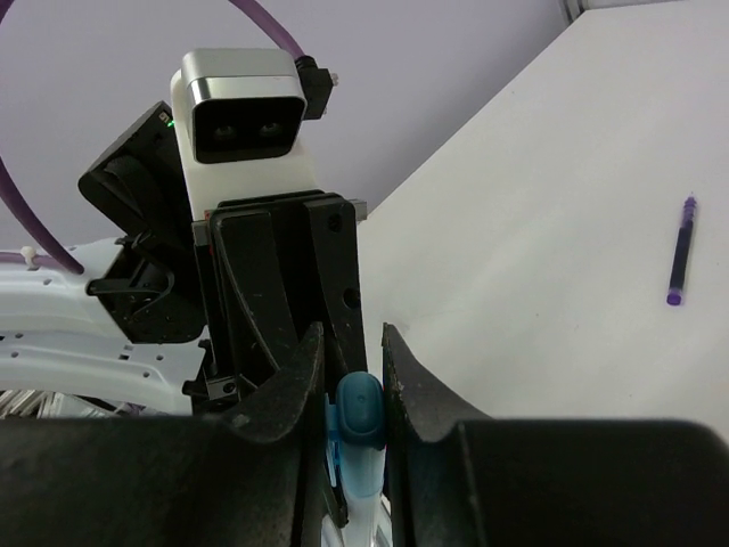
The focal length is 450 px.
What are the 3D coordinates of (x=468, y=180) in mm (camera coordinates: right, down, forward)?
(147, -130, 614)

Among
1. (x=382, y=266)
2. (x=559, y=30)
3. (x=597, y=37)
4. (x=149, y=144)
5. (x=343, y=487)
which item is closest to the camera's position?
(x=343, y=487)

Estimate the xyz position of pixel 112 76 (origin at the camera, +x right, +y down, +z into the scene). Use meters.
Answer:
(-0.309, -0.244, 0.545)

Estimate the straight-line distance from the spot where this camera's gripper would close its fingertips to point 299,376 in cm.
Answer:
5.0

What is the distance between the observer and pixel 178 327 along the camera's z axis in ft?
0.992

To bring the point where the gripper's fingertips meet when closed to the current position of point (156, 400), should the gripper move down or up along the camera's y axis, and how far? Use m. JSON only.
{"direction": "down", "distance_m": 0.089}

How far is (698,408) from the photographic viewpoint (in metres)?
0.302

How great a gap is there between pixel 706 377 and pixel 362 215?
28.1cm

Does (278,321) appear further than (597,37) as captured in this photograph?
No

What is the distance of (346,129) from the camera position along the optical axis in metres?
0.698

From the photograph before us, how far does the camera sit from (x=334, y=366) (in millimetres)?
181

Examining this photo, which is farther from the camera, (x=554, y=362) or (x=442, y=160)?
(x=442, y=160)

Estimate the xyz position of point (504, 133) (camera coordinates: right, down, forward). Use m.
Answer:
(0.203, -0.201, 0.634)

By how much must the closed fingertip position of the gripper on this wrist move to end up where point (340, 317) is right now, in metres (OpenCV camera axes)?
(-0.007, -0.003, 0.035)

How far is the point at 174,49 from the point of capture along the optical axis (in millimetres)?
559

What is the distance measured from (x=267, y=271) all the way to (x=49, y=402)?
1.023 m

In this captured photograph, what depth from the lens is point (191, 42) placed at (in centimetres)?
56.3

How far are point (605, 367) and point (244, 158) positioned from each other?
0.321m

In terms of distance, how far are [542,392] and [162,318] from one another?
302 mm

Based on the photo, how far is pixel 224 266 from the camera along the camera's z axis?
17.3 centimetres

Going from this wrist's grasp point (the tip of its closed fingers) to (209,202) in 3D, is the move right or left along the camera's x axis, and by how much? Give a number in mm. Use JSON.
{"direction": "left", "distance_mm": 63}

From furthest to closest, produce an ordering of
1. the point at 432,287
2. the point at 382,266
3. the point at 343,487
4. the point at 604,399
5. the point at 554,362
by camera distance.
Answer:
the point at 382,266 > the point at 432,287 > the point at 554,362 > the point at 604,399 > the point at 343,487

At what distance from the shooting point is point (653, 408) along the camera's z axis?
31.7 centimetres

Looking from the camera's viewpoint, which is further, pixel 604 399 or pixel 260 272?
pixel 604 399

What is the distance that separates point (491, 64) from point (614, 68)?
0.720 feet

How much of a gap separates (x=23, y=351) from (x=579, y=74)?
0.729 metres

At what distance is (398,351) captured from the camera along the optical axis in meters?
0.119
